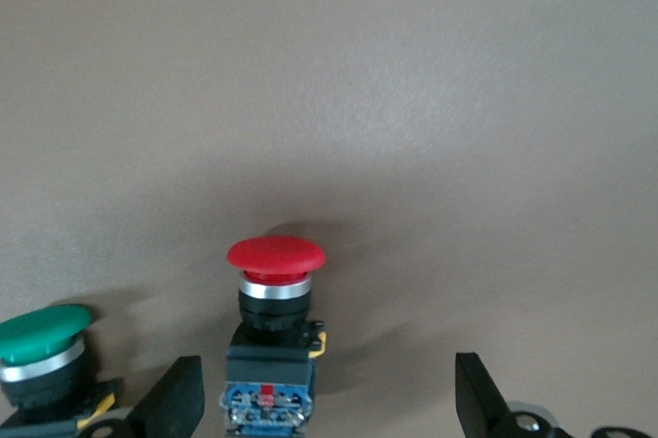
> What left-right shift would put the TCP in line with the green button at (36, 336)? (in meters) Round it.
0.12 m left
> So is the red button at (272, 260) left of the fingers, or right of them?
left
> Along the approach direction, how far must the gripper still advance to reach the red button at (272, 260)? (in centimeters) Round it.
approx. 2 cm
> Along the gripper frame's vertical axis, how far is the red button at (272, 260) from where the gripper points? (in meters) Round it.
0.04 m up
